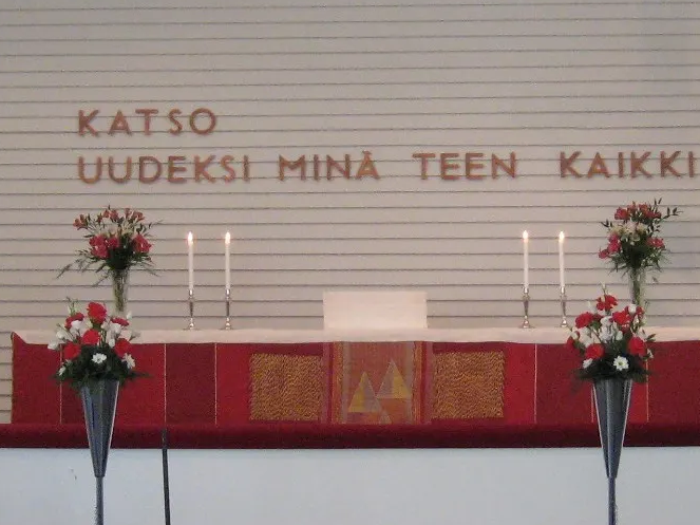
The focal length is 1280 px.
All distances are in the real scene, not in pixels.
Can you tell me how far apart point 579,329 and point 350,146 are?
3.89m

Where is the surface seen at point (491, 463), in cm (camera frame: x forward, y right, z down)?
(420, 46, 65)

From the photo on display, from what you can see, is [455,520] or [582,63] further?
[582,63]

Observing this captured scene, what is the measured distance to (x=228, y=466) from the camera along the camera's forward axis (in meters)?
4.21

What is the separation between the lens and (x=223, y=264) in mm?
7607

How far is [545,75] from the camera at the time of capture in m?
7.55

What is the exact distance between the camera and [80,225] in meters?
6.69

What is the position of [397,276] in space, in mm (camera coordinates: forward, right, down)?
(7557, 280, 79)

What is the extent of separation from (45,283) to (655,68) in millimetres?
3830

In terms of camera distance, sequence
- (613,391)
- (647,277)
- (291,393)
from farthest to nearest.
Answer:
(647,277) → (291,393) → (613,391)

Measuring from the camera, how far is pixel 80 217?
23.6ft

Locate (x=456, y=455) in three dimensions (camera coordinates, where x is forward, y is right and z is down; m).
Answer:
(4.20, 0.35, 0.63)

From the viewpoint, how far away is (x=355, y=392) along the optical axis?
5852mm

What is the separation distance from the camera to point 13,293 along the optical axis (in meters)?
7.63

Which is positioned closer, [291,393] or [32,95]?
[291,393]

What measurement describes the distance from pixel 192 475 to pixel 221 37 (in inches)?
156

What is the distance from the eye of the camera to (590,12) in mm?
7553

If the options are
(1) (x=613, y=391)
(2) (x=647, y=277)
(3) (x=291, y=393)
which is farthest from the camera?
(2) (x=647, y=277)

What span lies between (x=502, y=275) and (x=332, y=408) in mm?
2002

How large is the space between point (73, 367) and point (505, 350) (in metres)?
2.70

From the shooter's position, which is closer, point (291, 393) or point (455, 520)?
point (455, 520)

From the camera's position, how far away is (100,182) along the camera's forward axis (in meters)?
7.62

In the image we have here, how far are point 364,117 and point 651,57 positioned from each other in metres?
1.74
